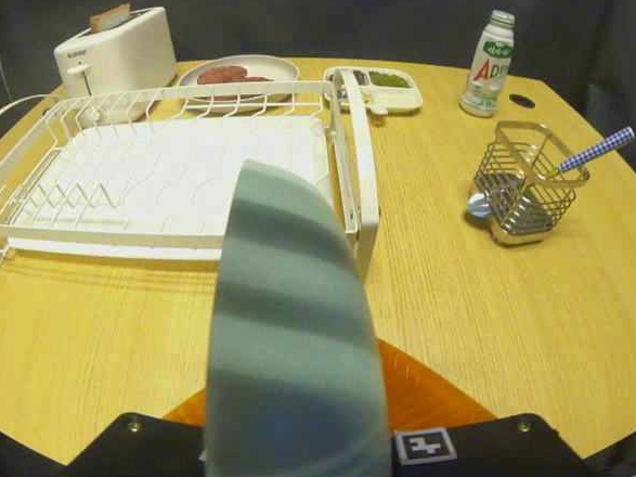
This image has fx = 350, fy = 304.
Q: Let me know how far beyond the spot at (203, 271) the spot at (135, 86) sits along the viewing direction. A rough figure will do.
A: about 5 in
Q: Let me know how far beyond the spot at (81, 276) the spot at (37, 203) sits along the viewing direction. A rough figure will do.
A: about 2 in
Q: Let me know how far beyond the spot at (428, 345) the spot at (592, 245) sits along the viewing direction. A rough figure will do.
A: about 2 in
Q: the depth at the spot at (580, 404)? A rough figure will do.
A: about 7 in
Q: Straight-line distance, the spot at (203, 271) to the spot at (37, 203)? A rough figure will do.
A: about 10 in
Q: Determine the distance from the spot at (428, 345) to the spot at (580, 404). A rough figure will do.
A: about 6 in
